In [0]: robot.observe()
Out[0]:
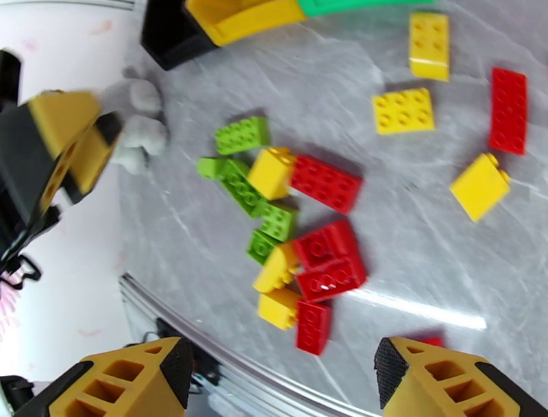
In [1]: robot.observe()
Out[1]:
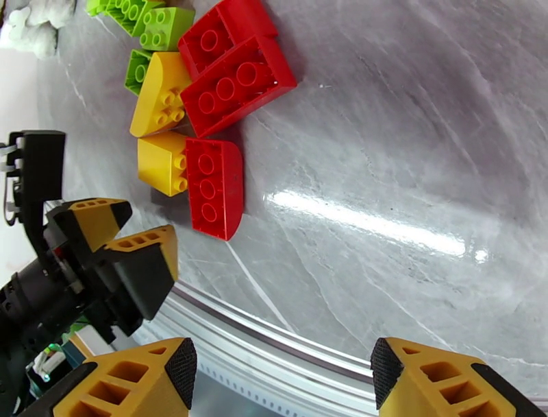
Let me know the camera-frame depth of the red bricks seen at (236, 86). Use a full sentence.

Along the camera's viewing axis, the red bricks seen at (236, 86) are 140 mm out.

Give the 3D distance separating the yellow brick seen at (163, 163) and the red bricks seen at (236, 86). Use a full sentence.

Taking depth into account, the yellow brick seen at (163, 163) and the red bricks seen at (236, 86) are 72 mm apart.

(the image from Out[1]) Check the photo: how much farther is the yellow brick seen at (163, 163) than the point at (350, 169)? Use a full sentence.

The yellow brick seen at (163, 163) is farther from the camera than the point at (350, 169) by 23 mm.

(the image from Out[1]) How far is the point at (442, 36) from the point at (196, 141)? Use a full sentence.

The point at (442, 36) and the point at (196, 141) sit about 148 mm from each other.

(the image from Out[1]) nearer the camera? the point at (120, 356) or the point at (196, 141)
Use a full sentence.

Looking at the point at (120, 356) and the point at (196, 141), what sits nearer the lens is the point at (120, 356).

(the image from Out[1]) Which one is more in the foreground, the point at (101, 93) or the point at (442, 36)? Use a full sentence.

The nearer to the camera, of the point at (101, 93) and the point at (442, 36), is the point at (442, 36).

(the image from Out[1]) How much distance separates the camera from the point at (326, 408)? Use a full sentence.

The distance from the camera to the point at (326, 408) is 250 mm.

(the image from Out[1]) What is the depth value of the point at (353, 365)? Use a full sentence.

The point at (353, 365) is at a depth of 218 mm.

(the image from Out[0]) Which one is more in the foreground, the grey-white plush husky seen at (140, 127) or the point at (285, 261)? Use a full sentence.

When the grey-white plush husky seen at (140, 127) and the point at (285, 261) are compared by distance to the camera, the closer is the point at (285, 261).

